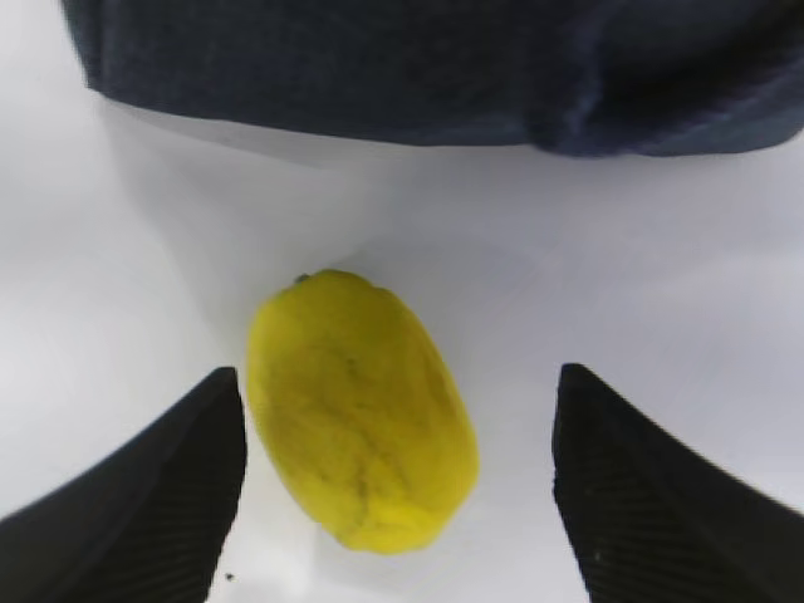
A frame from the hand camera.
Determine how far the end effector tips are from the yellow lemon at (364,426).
0.9 centimetres
